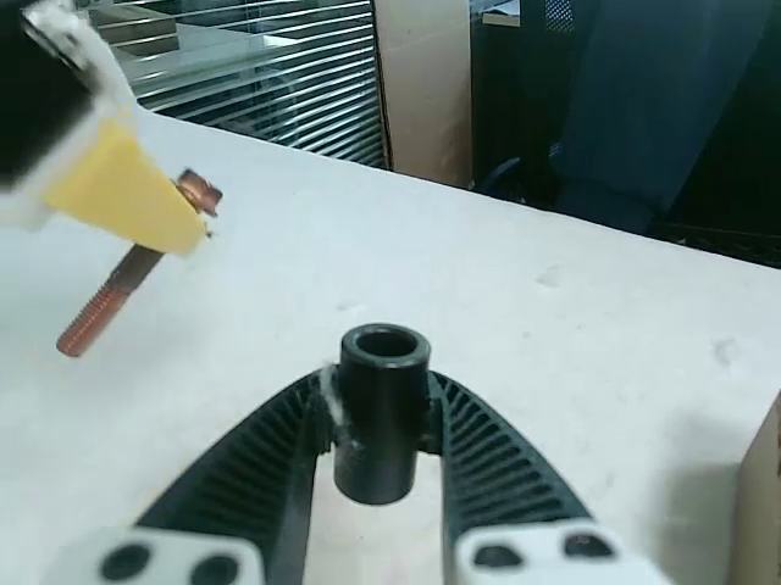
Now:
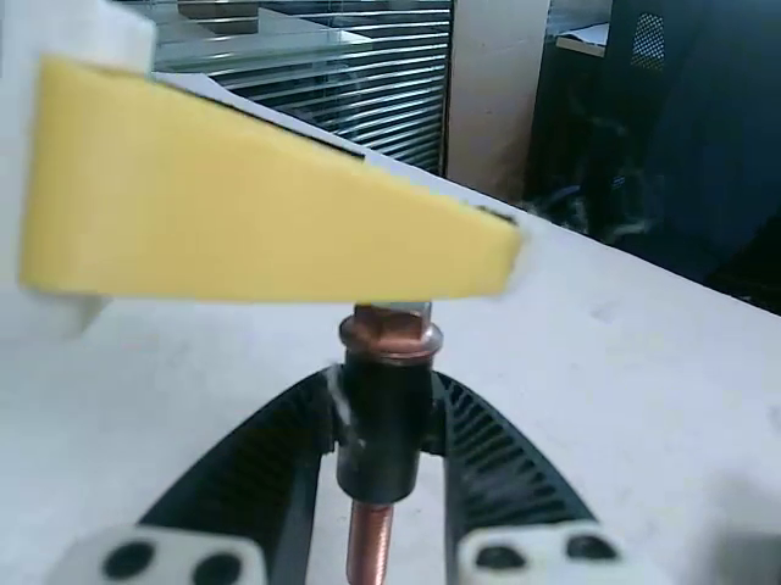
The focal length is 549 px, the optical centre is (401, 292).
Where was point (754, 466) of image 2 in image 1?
[705, 401]
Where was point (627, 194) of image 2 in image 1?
[561, 159]
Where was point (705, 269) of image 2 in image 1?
[645, 221]
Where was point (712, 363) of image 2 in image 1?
[656, 310]
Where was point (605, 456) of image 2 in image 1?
[561, 415]
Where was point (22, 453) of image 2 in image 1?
out of view
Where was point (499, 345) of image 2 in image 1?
[450, 325]
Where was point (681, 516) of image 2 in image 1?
[638, 460]
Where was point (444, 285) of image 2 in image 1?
moved
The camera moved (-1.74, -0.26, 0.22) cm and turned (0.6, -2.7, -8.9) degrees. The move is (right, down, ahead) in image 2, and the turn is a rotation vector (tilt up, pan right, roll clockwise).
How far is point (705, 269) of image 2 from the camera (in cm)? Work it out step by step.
Match in image 1: (645, 221)
Lens distortion: small
Corrected for the turn = (645, 221) rotated by (-0.6, 2.7, 8.9) degrees = (684, 267)
Shift in x = 684 - 705 = -21 px
Pixels from centre = 684 - 401 = 283 px
Depth = (focal length * move right - pixels from centre * move ahead) / shift = (549 * (-1.74) - 283 * 0.22) / (-21) = (-955.26 - 62.26) / (-21) = -1017.52 / (-21) = 48.5 cm
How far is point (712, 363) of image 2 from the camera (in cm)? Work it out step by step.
Match in image 1: (656, 310)
Lens distortion: small
Corrected for the turn = (656, 310) rotated by (-0.6, 2.7, 8.9) degrees = (682, 358)
Shift in x = 682 - 712 = -30 px
Pixels from centre = 682 - 401 = 281 px
Depth = (focal length * move right - pixels from centre * move ahead) / shift = (549 * (-1.74) - 281 * 0.22) / (-30) = (-955.26 - 61.82) / (-30) = -1017.08 / (-30) = 33.9 cm
